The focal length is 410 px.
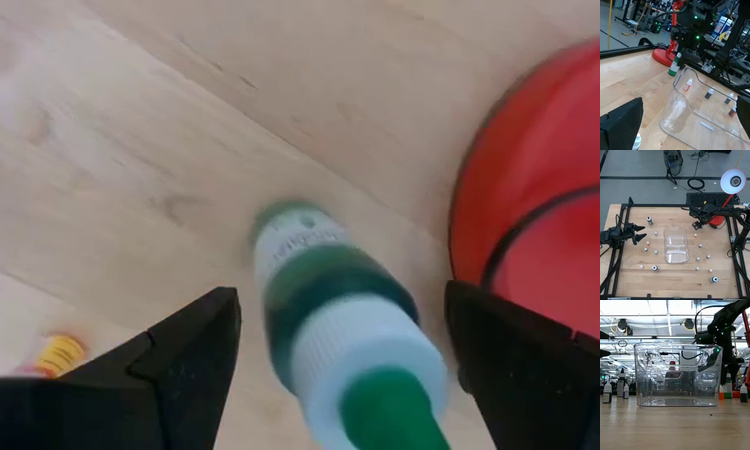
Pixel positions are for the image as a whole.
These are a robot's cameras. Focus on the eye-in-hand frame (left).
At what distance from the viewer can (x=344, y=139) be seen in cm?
15.6

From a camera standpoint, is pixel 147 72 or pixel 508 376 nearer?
pixel 508 376

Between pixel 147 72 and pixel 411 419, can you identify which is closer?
pixel 411 419

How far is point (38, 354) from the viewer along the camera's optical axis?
156 mm

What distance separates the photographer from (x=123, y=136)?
142 mm

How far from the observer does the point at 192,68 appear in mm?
140

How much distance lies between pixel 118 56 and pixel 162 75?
0.01 meters

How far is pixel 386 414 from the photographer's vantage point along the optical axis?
62mm

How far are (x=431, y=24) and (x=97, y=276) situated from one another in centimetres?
15.8

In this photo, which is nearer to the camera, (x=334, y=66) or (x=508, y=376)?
(x=508, y=376)

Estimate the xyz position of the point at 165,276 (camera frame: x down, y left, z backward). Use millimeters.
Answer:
(20, 52, -157)

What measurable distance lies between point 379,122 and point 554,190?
6.8 centimetres

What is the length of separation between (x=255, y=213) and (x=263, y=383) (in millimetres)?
77

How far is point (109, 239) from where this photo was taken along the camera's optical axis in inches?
5.90

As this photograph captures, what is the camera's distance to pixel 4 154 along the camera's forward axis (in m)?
0.14

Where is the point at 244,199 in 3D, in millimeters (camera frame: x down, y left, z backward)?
(-10, 21, -155)

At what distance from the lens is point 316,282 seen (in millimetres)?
93

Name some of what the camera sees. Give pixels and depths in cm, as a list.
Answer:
- green food coloring bottle (334, 311): 8.2 cm
